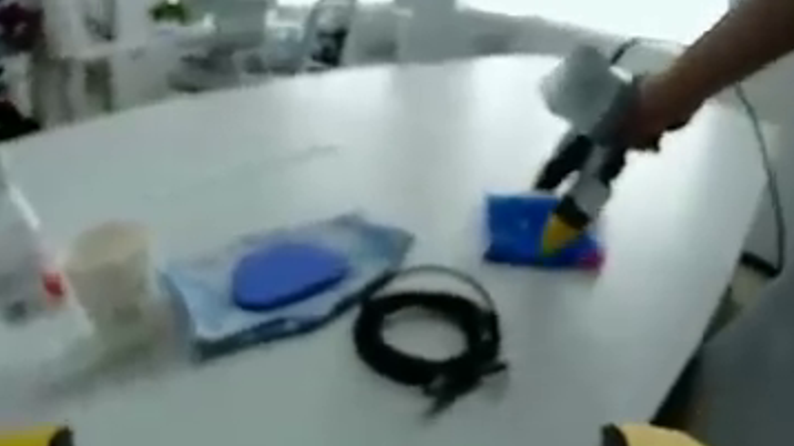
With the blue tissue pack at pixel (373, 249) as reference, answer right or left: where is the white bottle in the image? left
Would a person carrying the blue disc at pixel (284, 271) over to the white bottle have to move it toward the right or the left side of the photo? left
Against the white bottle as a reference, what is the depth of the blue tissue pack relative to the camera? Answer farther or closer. farther
